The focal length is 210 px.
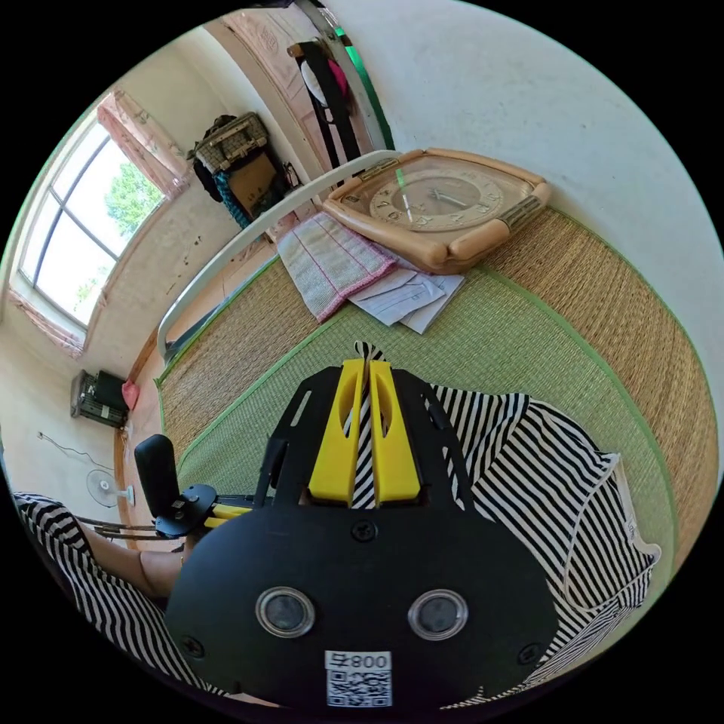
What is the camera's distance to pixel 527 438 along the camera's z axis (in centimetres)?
17.2

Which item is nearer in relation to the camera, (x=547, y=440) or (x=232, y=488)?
(x=547, y=440)

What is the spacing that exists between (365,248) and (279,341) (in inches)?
8.81

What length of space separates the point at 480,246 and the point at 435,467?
268 millimetres

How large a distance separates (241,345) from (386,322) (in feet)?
0.962

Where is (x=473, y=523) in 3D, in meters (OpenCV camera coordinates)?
(0.030, 0.043, 0.044)

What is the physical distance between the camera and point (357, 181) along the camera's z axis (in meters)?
0.376

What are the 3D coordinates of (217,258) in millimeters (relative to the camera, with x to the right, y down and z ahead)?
(-351, -256, 392)

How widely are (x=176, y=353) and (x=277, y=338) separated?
0.366 m

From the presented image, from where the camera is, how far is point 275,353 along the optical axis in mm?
338

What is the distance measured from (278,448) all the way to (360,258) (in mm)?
344

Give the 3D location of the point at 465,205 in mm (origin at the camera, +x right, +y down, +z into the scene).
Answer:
(180, -286, 287)

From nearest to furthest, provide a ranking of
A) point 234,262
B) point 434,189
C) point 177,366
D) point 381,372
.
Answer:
point 381,372 < point 434,189 < point 177,366 < point 234,262

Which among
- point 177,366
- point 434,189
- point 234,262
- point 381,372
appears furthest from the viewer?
point 234,262

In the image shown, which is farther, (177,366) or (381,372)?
(177,366)

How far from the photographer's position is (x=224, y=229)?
69.01 inches

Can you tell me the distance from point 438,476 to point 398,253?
31.2 centimetres

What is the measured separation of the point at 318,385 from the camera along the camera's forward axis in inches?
3.78

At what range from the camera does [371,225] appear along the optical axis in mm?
291

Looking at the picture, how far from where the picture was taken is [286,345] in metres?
0.337

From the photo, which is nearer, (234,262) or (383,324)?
(383,324)

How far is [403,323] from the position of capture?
0.274 metres

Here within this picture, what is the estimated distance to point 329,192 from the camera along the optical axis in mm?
398
